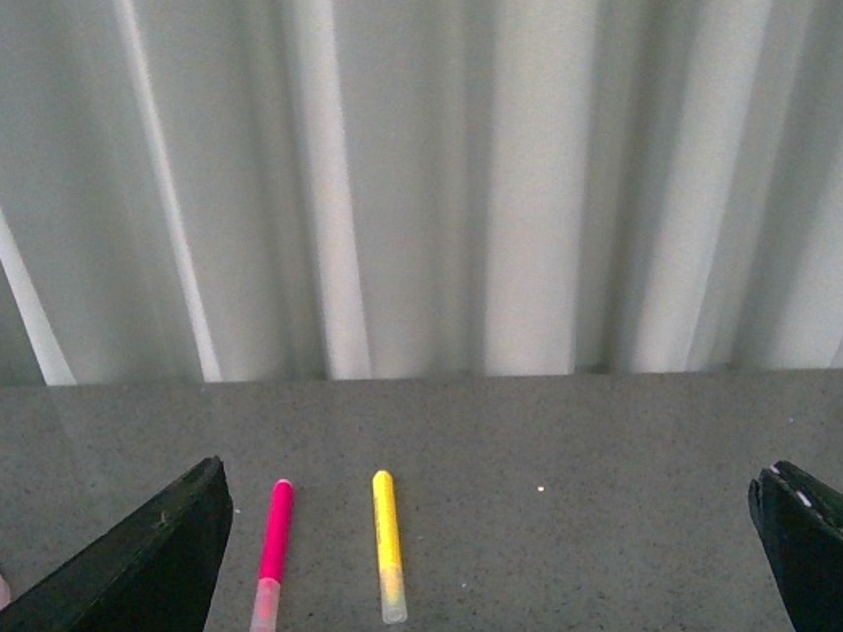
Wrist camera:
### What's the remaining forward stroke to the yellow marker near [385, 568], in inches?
9

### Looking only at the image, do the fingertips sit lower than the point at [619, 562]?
no

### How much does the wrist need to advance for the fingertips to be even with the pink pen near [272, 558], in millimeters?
232

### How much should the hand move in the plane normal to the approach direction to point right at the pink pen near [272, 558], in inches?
left by 5 / down by 11

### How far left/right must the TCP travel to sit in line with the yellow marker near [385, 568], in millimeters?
left by 40

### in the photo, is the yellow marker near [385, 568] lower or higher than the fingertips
lower

